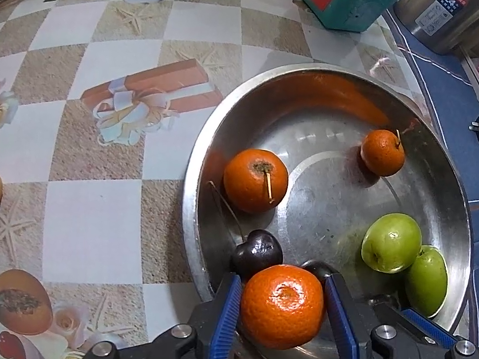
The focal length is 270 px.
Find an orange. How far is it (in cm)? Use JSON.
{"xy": [281, 299], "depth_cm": 10.8}
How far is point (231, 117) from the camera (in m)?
0.15
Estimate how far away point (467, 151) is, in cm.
29.7
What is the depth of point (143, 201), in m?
0.15
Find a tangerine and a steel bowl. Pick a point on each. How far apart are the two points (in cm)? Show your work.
Tangerine: pixel (254, 177), depth: about 14.2 cm
Steel bowl: pixel (311, 115), depth: about 20.0 cm
Gap across the image: about 6.7 cm
Depth gap = 20.0 - 14.2 = 5.8 cm
Distance = sqrt(gap across the image^2 + depth gap^2) = sqrt(6.7^2 + 5.8^2) = 8.9 cm
